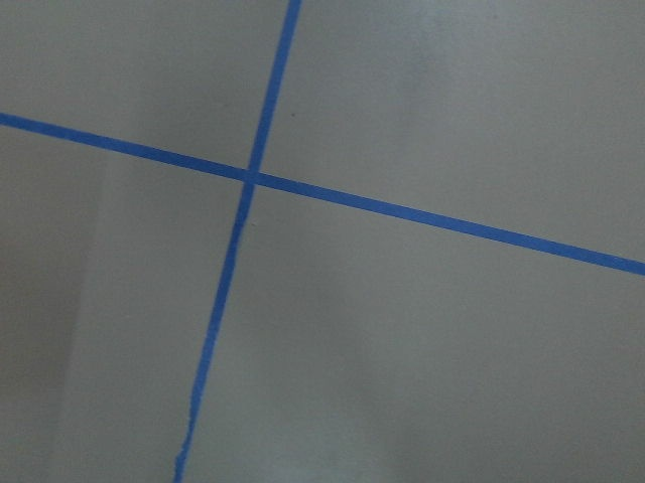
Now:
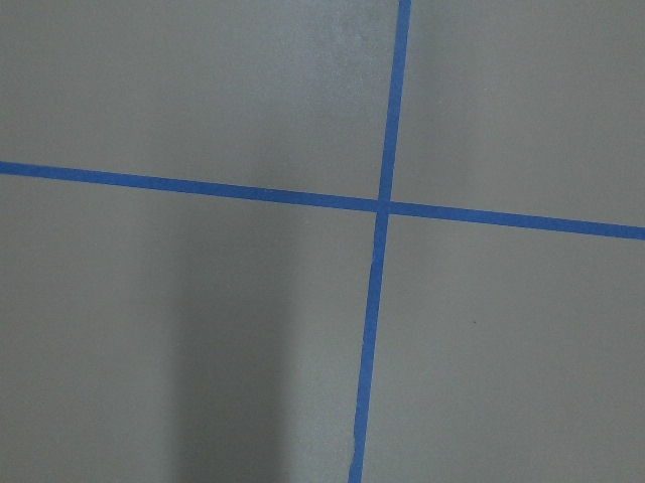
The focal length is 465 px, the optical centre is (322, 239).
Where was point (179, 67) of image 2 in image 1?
[493, 106]
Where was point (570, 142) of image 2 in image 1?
out of view
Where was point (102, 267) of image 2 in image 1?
[379, 296]
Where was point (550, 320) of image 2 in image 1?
out of view
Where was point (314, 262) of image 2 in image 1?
[588, 324]
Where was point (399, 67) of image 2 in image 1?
out of view
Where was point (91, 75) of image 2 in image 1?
[398, 100]
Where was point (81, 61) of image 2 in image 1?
[389, 83]
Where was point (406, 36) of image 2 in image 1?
out of view
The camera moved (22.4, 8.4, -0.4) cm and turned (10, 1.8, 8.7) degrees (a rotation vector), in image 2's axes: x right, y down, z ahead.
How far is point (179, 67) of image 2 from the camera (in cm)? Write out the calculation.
Same point in image 1: (493, 106)
Lens distortion: small
Corrected for the turn = (493, 106) rotated by (-10, -1.8, -8.7) degrees = (456, 169)
Shift in x = 456 - 179 = 277 px
Pixels from centre = 456 - 322 = 134 px
Depth = (focal length * move right - pixels from centre * move ahead) / shift = (465 * 22.4 - 134 * (-0.4)) / 277 = (10416 - (-53.6)) / 277 = 10469.6 / 277 = 37.8 cm
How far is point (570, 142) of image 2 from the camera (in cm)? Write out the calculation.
Same point in image 1: out of view, so can't triangulate
Estimated depth ~ 37.4 cm
